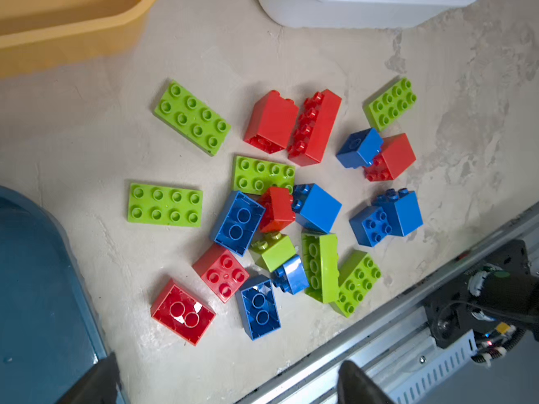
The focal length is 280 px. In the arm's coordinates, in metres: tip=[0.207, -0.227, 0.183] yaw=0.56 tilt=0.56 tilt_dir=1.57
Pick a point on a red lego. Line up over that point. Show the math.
Red lego: pixel (178, 310)
Going straight down, the gripper lands at: (175, 281)
Gap right in the picture ≈ 0.003 m
Gap up in the picture ≈ -0.024 m
Picture right, in the arm's axes = (cos(yaw), sin(yaw)) = (cos(0.56), sin(0.56)) = (0.847, 0.531)
Picture up, in the arm's axes = (-sin(yaw), cos(yaw)) = (-0.531, 0.847)
Move = gap right · picture right + gap up · picture up = 0.003 · (0.847, 0.531) + (-0.024) · (-0.531, 0.847) = (0.015, -0.019) m
Target = tip + move = (0.207, -0.227) + (0.015, -0.019) = (0.222, -0.246) m
Length of the move = √(0.015² + (-0.019)²) = 0.024 m
Lined up before the move (within 0.02 m)? 0.024 ≥ 0.02, so no
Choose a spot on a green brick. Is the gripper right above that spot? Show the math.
Green brick: pixel (181, 109)
Going straight down, the gripper lands at: (175, 281)
Gap right in the picture ≈ 0.005 m
Gap up in the picture ≈ 0.141 m
Picture right, in the arm's axes = (cos(yaw), sin(yaw)) = (cos(0.56), sin(0.56)) = (0.847, 0.531)
Picture up, in the arm's axes = (-sin(yaw), cos(yaw)) = (-0.531, 0.847)
Move = gap right · picture right + gap up · picture up = 0.005 · (0.847, 0.531) + 0.141 · (-0.531, 0.847) = (-0.071, 0.122) m
Target = tip + move = (0.207, -0.227) + (-0.071, 0.122) = (0.136, -0.105) m
Length of the move = √((-0.071)² + 0.122²) = 0.141 m
Lined up (within 0.02 m)? 0.141 ≥ 0.02, so no
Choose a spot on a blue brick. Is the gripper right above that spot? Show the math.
Blue brick: pixel (238, 221)
Going straight down, the gripper lands at: (175, 281)
Gap right in the picture ≈ 0.057 m
Gap up in the picture ≈ 0.049 m
Picture right, in the arm's axes = (cos(yaw), sin(yaw)) = (cos(0.56), sin(0.56)) = (0.847, 0.531)
Picture up, in the arm's axes = (-sin(yaw), cos(yaw)) = (-0.531, 0.847)
Move = gap right · picture right + gap up · picture up = 0.057 · (0.847, 0.531) + 0.049 · (-0.531, 0.847) = (0.022, 0.072) m
Target = tip + move = (0.207, -0.227) + (0.022, 0.072) = (0.229, -0.155) m
Length of the move = √(0.022² + 0.072²) = 0.075 m
Lined up (within 0.02 m)? 0.075 ≥ 0.02, so no
